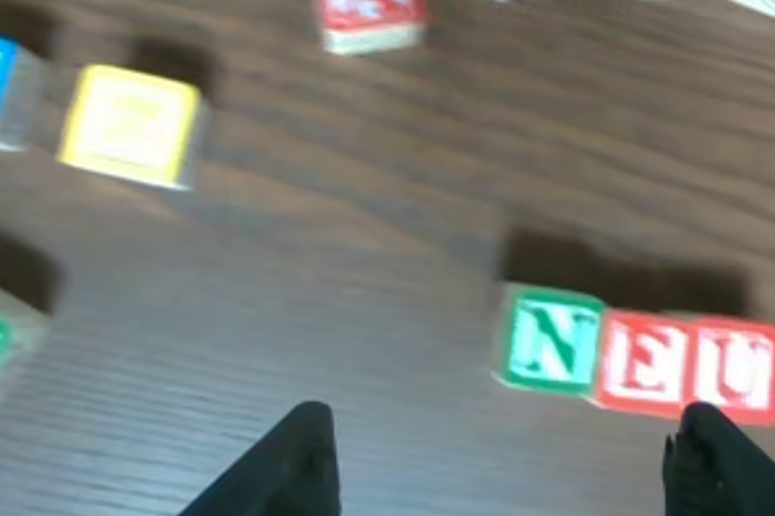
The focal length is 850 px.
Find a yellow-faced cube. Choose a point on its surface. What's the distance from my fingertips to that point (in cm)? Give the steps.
Where the fingertips would meet: pixel (489, 452), depth ≈ 9.5 cm
Yellow-faced cube: pixel (134, 121), depth ≈ 24.5 cm
Ahead = object depth - fingertip depth = 24.5 - 9.5 = 15.0 cm
Right of the fingertips ≈ -10.4 cm
Down from the fingertips ≈ -4.3 cm
Total distance = √(ahead² + right² + down²) = √(15.0² + (-10.4)² + (-4.3)²) = 18.8 cm
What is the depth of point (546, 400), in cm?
28.9
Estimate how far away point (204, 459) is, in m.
0.267
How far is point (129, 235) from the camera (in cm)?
27.0
